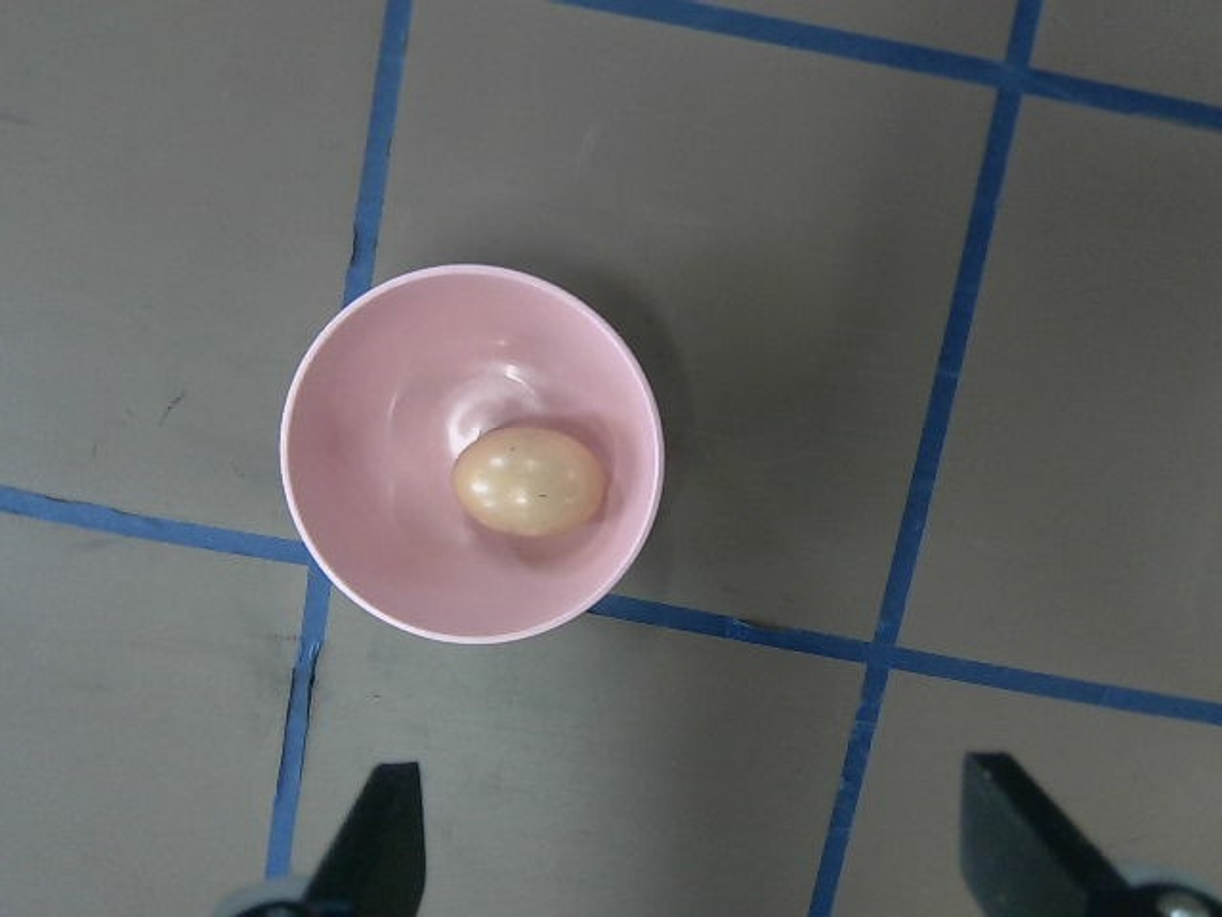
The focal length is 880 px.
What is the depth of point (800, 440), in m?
0.365
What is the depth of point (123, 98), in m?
0.349
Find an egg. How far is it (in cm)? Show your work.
Position in the image: (531, 482)
Opposite edges: (453, 481), (606, 481)
Apparent size = 606 - 453 = 153 px
Actual size ≈ 5.8 cm
Distance = focal length × actual size / apparent size = 880 × 5.8 / 153 = 33.4 cm
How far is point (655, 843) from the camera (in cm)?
38.9
